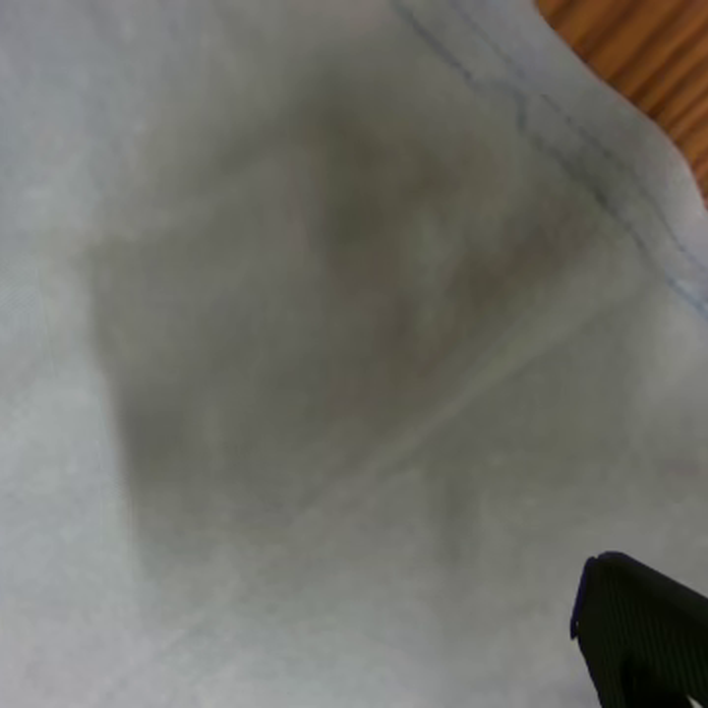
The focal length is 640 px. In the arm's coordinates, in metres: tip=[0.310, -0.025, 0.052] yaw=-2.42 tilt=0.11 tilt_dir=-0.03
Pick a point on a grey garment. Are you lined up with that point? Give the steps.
Grey garment: pixel (229, 305)
Spot straight below the gripper: (302, 411)
Offset right in the image: about -0.016 m
Offset up in the image: about 0.025 m
Image right, in the arm's axes = (cos(yaw), sin(yaw)) = (cos(-2.42), sin(-2.42)) = (-0.751, -0.661)
Image up, in the arm's axes = (-sin(yaw), cos(yaw)) = (0.661, -0.751)
Move = offset right * image right + offset up * image up = -0.016 * (-0.751, -0.661) + 0.025 * (0.661, -0.751) = (0.029, -0.008) m
Goal = tip + move = (0.310, -0.025) + (0.029, -0.008) = (0.339, -0.033) m
Length of the move = sqrt(0.029^2 + (-0.008)^2) = 0.030 m
Lined up (within 0.02 m)? 0.030 >= 0.02, so no
